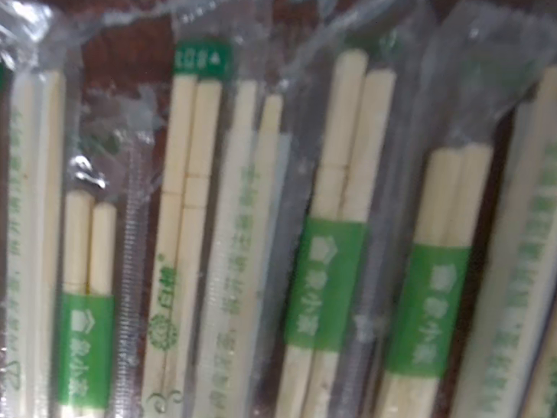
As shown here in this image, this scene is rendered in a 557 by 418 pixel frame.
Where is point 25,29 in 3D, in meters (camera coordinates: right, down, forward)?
(-0.054, -0.037, 0.108)

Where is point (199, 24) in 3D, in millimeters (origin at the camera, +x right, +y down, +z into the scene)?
(-18, -36, 117)

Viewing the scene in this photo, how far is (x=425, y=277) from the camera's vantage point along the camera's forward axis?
12.4cm

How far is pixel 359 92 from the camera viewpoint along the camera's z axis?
11.9cm

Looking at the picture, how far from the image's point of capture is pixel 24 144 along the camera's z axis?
0.344ft

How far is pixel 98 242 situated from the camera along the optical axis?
0.113 m

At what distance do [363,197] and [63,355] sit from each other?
2.92 inches

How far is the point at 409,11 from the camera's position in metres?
0.123

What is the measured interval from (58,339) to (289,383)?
0.056 metres

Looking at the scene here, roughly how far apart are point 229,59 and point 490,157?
0.055 m

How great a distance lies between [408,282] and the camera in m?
0.126

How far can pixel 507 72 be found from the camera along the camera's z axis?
4.85 inches

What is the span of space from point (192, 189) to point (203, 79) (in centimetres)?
2.1

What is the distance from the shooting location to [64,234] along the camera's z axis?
4.41 inches

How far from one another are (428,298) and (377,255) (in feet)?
0.042

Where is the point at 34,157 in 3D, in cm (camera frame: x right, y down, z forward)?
(-5.2, -1.2, 10.6)

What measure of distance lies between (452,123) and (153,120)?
59 millimetres

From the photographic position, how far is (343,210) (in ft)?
0.396
